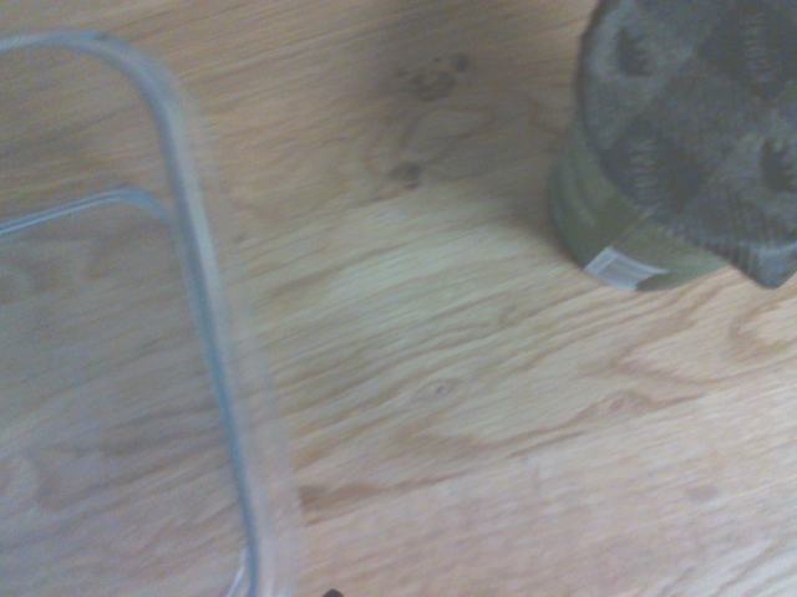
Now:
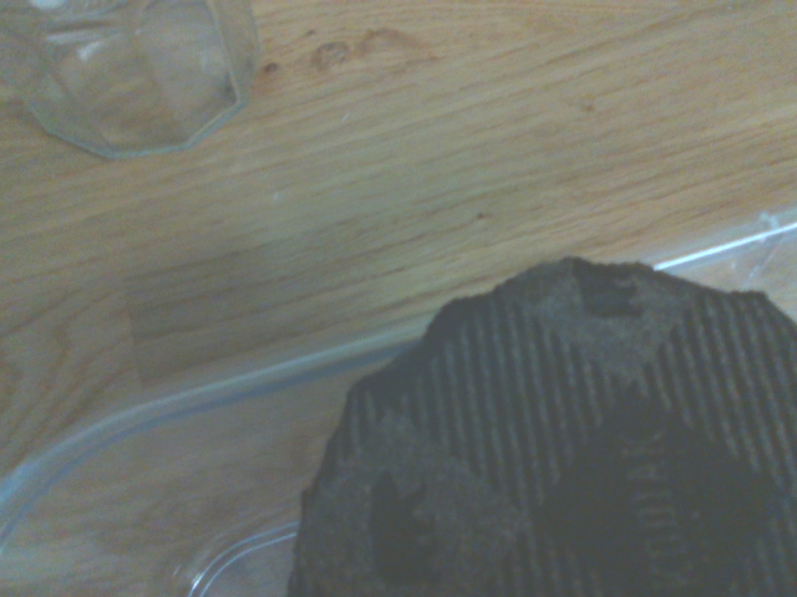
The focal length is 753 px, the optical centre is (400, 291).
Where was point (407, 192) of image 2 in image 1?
out of view
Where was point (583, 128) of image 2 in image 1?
out of view
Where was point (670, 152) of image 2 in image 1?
out of view
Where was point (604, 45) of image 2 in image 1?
out of view
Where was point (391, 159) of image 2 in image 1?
out of view
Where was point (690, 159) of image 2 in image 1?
out of view
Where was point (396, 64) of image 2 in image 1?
out of view
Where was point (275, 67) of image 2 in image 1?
out of view
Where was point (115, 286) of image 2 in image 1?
out of view
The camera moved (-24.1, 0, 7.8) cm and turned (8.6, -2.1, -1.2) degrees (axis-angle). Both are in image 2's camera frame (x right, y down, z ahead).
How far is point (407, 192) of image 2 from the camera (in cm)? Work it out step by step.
In image 1: out of view, so can't triangulate
Depth ≈ 21.9 cm
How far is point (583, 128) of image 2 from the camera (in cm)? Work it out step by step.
In image 1: out of view, so can't triangulate
Depth ≈ 22.8 cm
